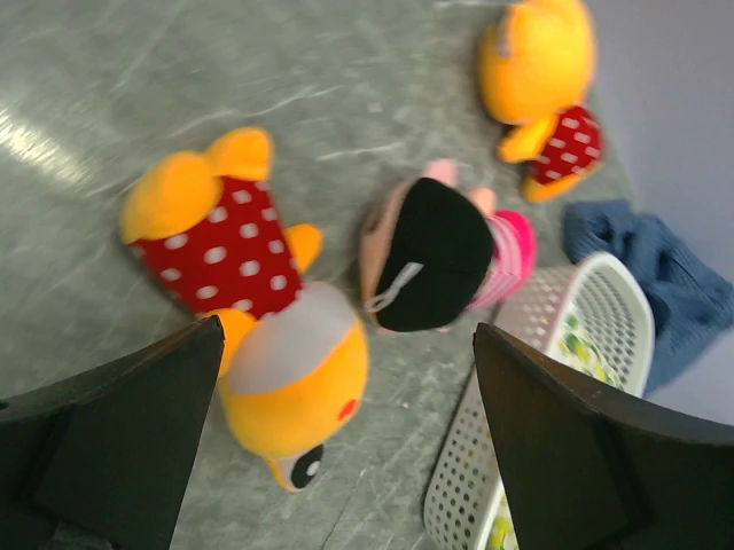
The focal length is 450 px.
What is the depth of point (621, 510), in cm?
6.5
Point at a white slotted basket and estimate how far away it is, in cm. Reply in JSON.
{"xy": [598, 289], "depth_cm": 50.0}
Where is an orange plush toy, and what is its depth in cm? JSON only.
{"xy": [200, 222], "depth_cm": 21.0}
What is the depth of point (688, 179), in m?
0.610
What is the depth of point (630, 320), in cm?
53.4
